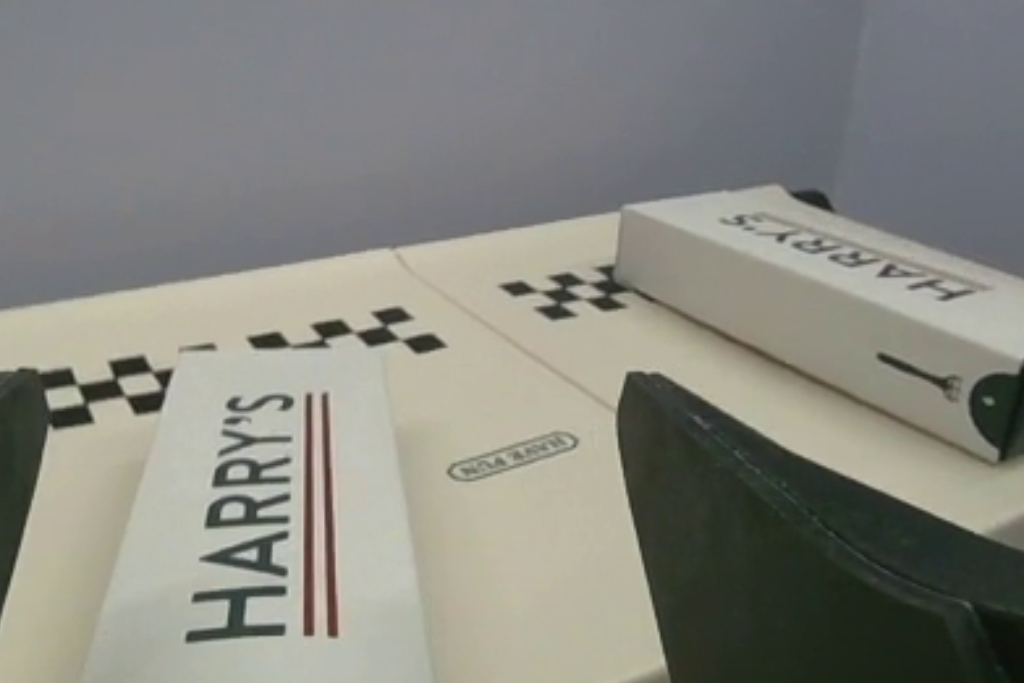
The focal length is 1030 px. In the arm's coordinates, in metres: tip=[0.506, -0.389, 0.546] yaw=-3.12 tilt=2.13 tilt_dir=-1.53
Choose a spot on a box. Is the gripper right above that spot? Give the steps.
Box: pixel (1004, 365)
Where the gripper would land: (326, 653)
Error right in the picture ≈ 0.180 m
Error up in the picture ≈ 0.120 m
Picture right, in the arm's axes = (cos(yaw), sin(yaw)) = (cos(-3.12), sin(-3.12)) = (-1.000, -0.022)
Picture up, in the arm's axes = (-sin(yaw), cos(yaw)) = (0.022, -1.000)
Move = error right × picture right + error up × picture up = 0.180 × (-1.000, -0.022) + 0.120 × (0.022, -1.000) = (-0.177, -0.124) m
New position = tip + move = (0.506, -0.389) + (-0.177, -0.124) = (0.329, -0.513) m
Length of the move = √((-0.177)² + (-0.124)²) = 0.216 m
Lined up (within 0.02 m)? 0.216 ≥ 0.02, so no
